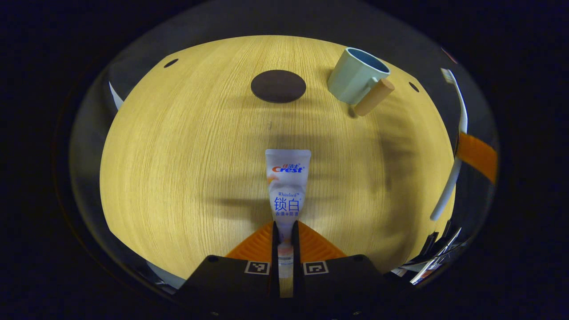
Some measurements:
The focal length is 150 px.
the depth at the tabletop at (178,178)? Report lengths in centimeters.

17.1 cm or so.

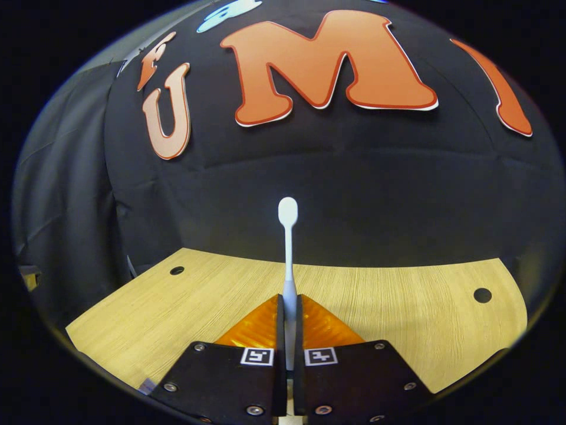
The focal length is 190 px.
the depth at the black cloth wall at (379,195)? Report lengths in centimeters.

30.5 cm or so.

